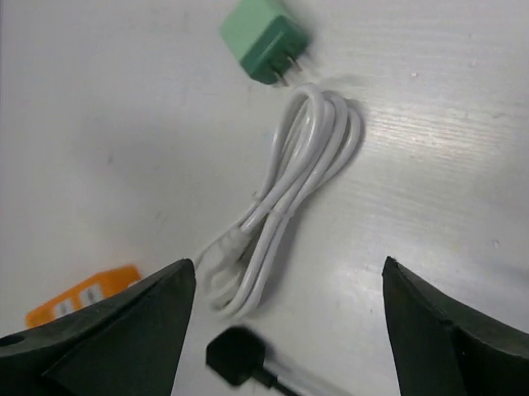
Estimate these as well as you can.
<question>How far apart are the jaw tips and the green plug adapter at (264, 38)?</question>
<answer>15.9 centimeters.</answer>
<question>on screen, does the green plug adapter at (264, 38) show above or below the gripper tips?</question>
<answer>Above.</answer>
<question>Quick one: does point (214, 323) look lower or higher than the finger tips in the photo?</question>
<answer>Lower.</answer>
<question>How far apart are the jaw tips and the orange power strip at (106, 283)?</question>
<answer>24.9 centimeters.</answer>
